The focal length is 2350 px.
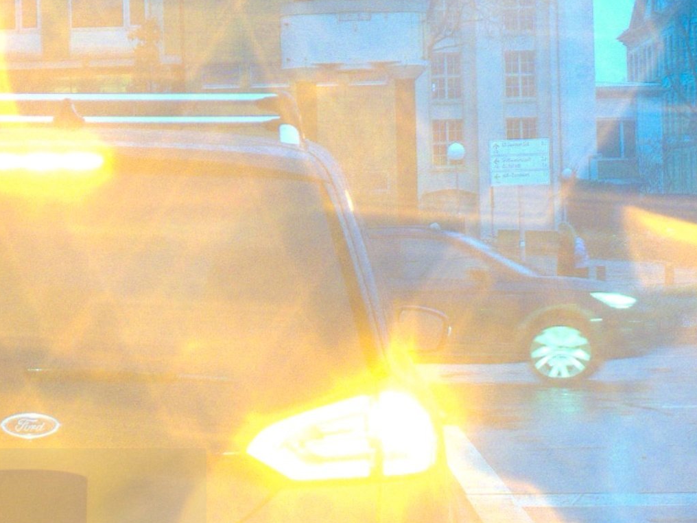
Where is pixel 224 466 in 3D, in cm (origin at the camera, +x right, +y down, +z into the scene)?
(-25, 41, 477)

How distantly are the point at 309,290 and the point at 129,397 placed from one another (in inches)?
17.5

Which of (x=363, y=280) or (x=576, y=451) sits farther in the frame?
(x=576, y=451)

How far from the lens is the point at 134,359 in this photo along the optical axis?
15.6 ft

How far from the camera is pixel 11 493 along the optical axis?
15.7 feet

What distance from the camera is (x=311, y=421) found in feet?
15.8

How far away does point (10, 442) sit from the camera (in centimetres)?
472

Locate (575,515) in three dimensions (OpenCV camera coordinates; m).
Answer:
(1.23, 1.36, 12.69)

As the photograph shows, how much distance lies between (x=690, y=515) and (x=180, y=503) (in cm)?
817

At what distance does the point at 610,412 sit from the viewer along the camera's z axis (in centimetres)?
1261

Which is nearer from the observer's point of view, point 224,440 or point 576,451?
point 224,440

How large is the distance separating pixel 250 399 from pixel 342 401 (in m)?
0.19

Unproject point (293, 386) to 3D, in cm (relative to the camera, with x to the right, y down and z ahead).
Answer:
(-11, 25, 478)

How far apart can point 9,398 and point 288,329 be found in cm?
58

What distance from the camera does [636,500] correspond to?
12.7 metres

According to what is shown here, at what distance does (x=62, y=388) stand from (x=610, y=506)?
26.6 ft

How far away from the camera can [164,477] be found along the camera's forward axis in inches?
186

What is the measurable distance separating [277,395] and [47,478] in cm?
49

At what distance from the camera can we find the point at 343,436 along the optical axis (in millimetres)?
4794

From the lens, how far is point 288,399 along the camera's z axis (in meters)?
4.75

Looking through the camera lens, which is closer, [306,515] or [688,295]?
[306,515]
